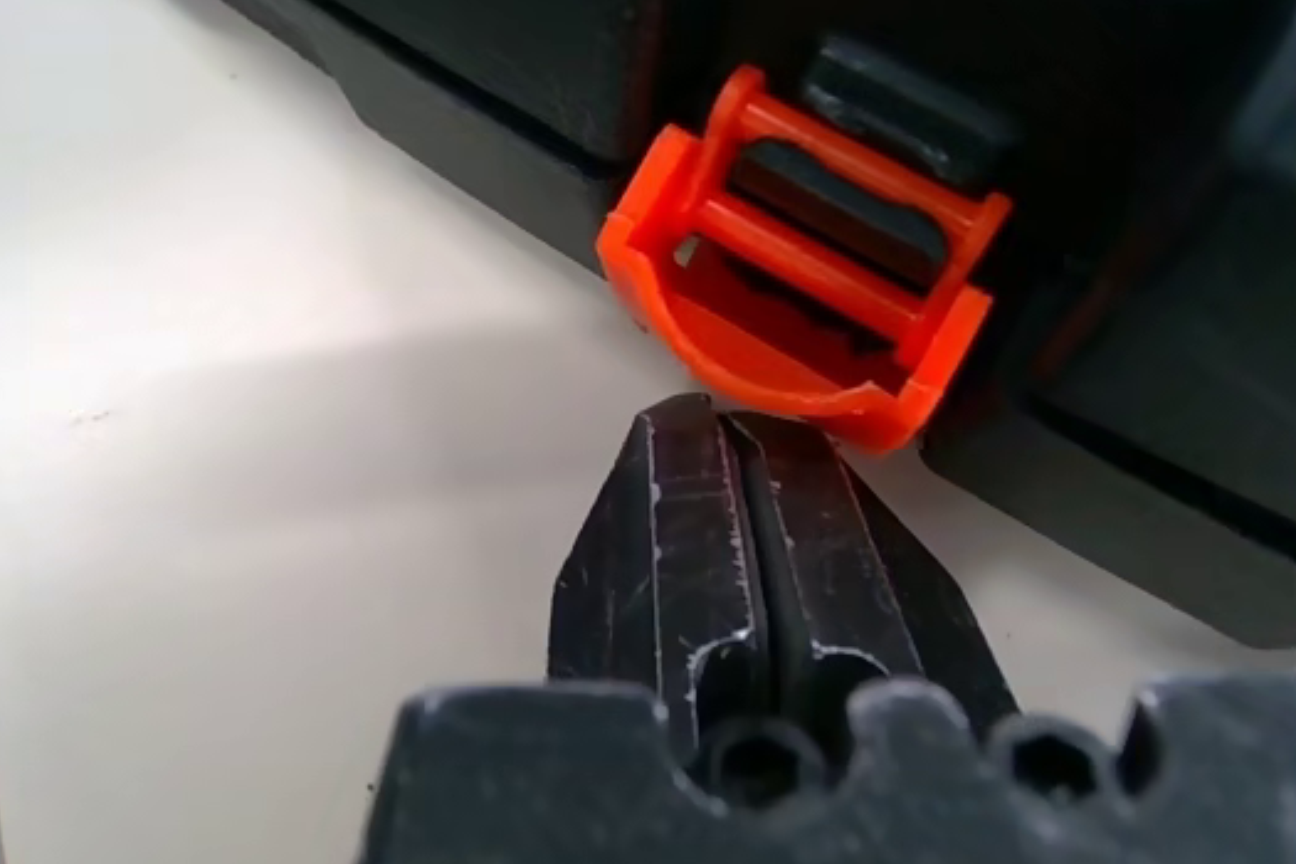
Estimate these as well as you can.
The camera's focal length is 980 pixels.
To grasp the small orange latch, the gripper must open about 0.028 metres.
